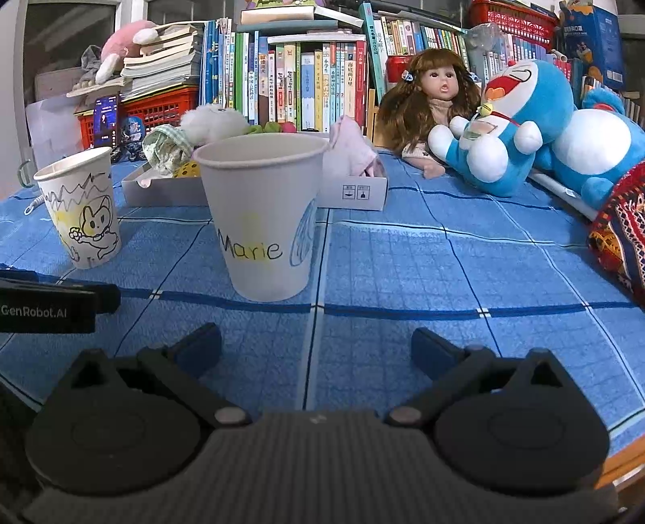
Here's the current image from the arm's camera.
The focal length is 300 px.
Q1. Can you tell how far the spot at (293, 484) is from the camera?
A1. 38 mm

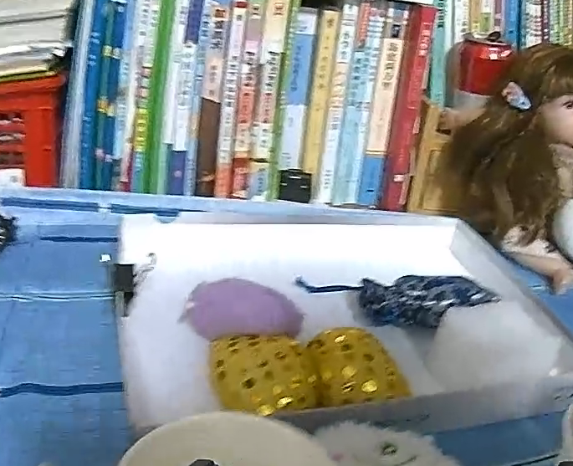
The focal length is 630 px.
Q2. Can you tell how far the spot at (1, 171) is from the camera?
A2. 544 mm

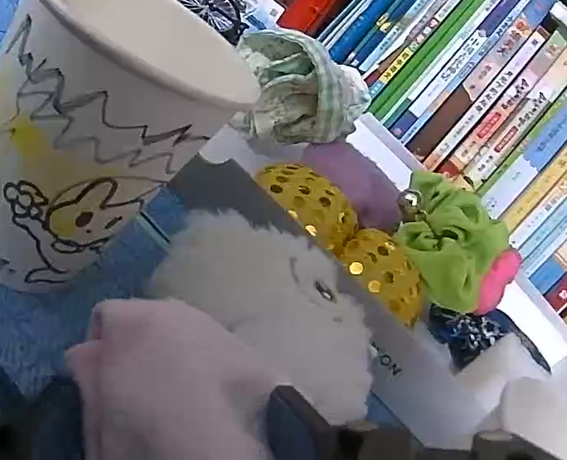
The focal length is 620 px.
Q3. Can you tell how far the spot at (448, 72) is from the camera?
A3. 587 mm

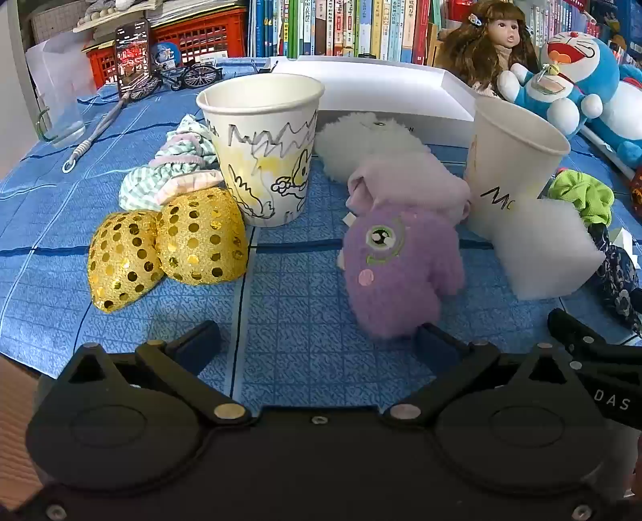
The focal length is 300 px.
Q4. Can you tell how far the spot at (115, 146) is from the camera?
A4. 292 mm

